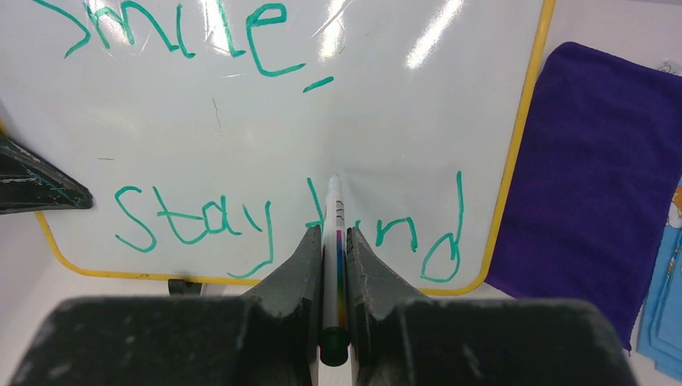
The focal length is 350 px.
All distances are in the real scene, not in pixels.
[INFO] distance from the spot at pixel (95, 201) to the spot at pixel (96, 183): 0.016 m.
[INFO] dist the spot at pixel (254, 239) to the spot at pixel (475, 282): 0.177 m.
[INFO] the spot at pixel (143, 51) range from camera: 0.212 m.
[INFO] the spot at pixel (96, 183) vs the spot at pixel (675, 179) nearer camera: The spot at pixel (96, 183).
